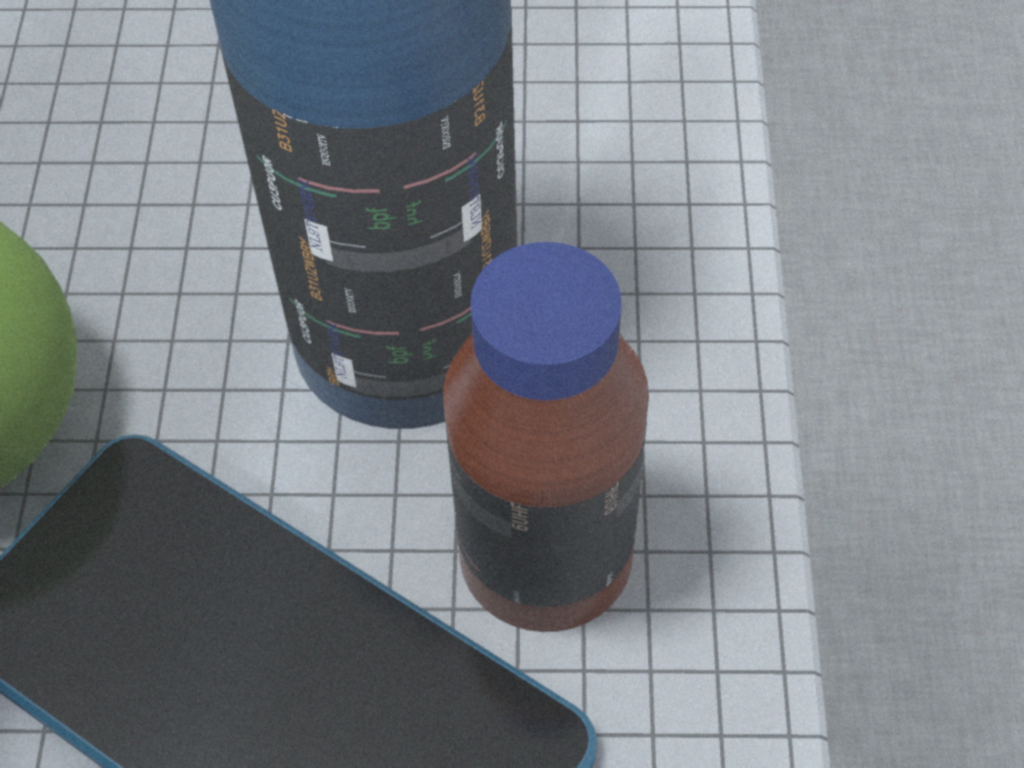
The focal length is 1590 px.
I want to know how far the spot at column 445, row 755 is from the camera. (Unit: inches) Answer: The camera sees the spot at column 445, row 755 at a depth of 14.6 inches.
Which one is less deep in the scene, the spot at column 948, row 107 or the bottle @ column 546, row 439? Answer: Between the spot at column 948, row 107 and the bottle @ column 546, row 439, the one that comes first in depth is the bottle @ column 546, row 439.
camera to the spot at column 631, row 710 distance pls
(Unit: inches) Answer: The picture puts the spot at column 631, row 710 at a depth of 15.2 inches.
What's the distance from my viewpoint to the spot at column 523, row 229 in inches? Answer: The depth of the spot at column 523, row 229 is 18.3 inches.
need distance the spot at column 948, row 107 to the bottle @ column 546, row 439
(Unit: inches) Answer: Going straight from the spot at column 948, row 107 to the bottle @ column 546, row 439 covers 59.4 inches.
How much is the distance from the spot at column 574, row 504 to the spot at column 631, row 710 in inches? Answer: The spot at column 574, row 504 and the spot at column 631, row 710 sit about 2.8 inches from each other.
The spot at column 574, row 504 or the spot at column 423, row 356: which one is nearer the camera? Answer: When the spot at column 574, row 504 and the spot at column 423, row 356 are compared by distance to the camera, the closer is the spot at column 574, row 504.
